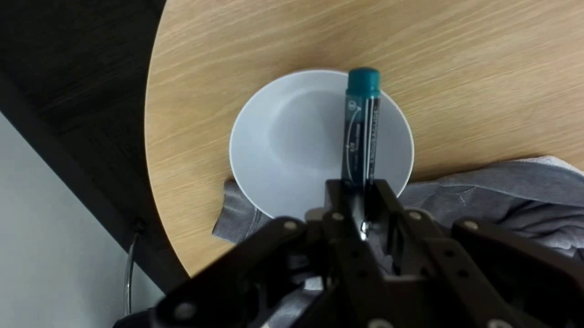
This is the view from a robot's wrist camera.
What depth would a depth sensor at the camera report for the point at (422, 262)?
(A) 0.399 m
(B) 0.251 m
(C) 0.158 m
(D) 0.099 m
D
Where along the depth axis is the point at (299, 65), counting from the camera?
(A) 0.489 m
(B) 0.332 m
B
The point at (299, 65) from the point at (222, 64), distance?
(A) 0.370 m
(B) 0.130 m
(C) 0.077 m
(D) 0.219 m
C
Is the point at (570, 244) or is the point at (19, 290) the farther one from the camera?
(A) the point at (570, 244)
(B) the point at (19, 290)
B
